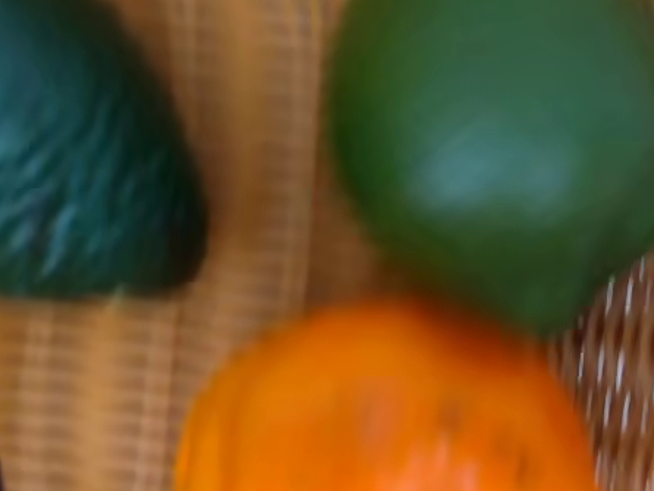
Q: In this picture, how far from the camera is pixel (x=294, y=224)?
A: The camera is 7.6 in from pixel (x=294, y=224).
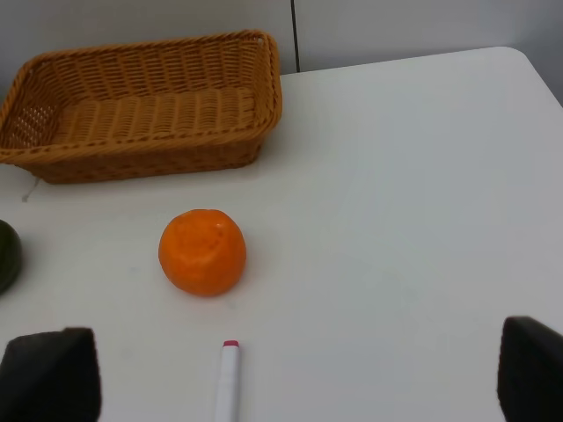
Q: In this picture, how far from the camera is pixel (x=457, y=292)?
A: The camera is 17.0 in from pixel (x=457, y=292).
